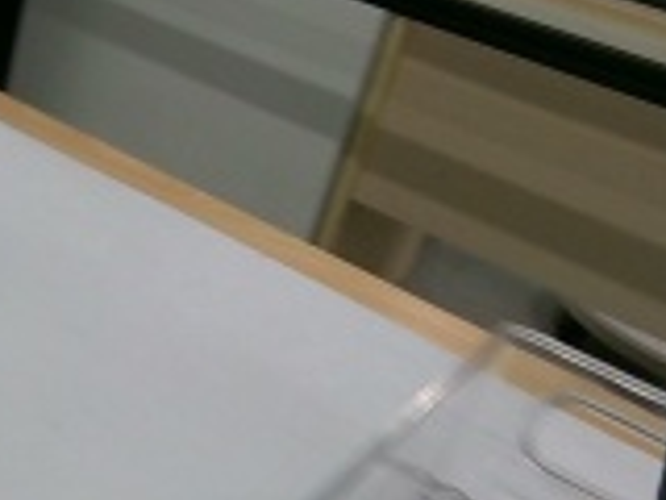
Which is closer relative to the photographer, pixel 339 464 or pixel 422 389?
pixel 339 464

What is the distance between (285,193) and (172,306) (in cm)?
125.9

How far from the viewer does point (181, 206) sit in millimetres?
599

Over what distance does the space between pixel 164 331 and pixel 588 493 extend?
0.628 feet

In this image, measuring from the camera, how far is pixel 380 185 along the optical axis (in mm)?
1631

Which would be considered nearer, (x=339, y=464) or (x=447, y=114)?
(x=339, y=464)

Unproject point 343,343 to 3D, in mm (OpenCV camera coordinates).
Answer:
(4, 46, 450)

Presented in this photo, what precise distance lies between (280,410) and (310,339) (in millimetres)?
71

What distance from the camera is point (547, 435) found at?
428mm

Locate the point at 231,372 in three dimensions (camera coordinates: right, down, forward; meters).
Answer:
(-0.045, 0.053, 0.390)

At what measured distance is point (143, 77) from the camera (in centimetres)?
175.6

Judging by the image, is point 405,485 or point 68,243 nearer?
point 405,485

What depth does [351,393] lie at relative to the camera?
407 millimetres

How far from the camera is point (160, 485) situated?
0.303m

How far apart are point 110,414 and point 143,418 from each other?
13 millimetres

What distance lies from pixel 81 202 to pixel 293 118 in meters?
1.153

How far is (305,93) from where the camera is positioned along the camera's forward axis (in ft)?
5.303

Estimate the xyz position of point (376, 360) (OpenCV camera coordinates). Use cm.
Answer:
(2.0, 5.4, 44.6)

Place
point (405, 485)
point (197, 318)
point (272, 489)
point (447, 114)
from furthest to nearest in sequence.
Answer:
point (447, 114) → point (197, 318) → point (405, 485) → point (272, 489)

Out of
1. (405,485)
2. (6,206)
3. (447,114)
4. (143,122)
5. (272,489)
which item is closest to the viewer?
(272,489)

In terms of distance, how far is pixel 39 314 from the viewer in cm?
38.0

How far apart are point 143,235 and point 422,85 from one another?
1121 millimetres

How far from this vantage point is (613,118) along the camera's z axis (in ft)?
4.729
